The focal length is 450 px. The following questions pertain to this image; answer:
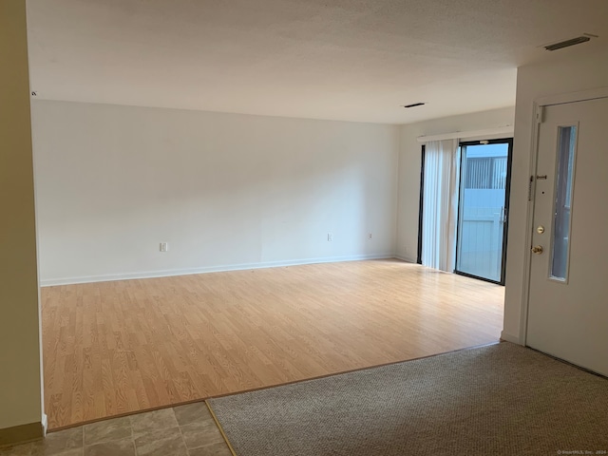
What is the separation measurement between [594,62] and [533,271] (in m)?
1.62

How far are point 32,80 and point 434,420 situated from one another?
4.64 metres

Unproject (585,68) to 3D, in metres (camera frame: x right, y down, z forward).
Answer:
(2.03, -1.15, 3.28)

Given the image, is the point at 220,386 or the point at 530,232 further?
the point at 530,232

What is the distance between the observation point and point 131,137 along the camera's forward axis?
6.10 m

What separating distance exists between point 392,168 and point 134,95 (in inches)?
178

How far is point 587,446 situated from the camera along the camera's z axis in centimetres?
243

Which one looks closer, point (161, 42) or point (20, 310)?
point (20, 310)

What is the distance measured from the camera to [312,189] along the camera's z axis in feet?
24.2

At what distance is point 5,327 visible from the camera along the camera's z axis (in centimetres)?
234

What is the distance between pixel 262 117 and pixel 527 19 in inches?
184

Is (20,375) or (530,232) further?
(530,232)

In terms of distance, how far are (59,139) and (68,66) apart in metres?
2.14

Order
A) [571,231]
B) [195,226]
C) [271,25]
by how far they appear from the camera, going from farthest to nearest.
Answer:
1. [195,226]
2. [571,231]
3. [271,25]

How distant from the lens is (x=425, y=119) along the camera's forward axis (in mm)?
7180

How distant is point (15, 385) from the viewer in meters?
2.39

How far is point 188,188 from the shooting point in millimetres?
6504

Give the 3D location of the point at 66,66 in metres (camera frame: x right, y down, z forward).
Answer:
(-2.06, -1.39, 3.92)

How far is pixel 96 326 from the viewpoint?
4.33 m

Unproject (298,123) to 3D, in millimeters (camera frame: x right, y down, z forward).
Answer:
(-83, -1644, 7180)

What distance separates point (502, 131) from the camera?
231 inches

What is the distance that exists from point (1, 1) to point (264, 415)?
8.45 feet

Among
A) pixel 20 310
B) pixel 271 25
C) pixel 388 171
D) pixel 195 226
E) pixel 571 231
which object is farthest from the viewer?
pixel 388 171
